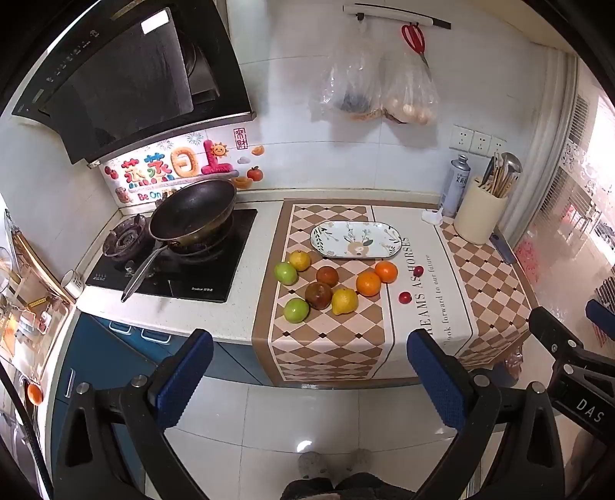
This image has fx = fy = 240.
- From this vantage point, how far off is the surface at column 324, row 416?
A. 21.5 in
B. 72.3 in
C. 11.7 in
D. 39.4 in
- D. 39.4 in
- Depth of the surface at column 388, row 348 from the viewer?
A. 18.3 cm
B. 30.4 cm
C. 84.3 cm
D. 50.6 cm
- D. 50.6 cm
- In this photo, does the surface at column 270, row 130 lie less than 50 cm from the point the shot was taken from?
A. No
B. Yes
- A. No
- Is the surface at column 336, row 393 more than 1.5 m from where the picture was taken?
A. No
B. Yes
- A. No
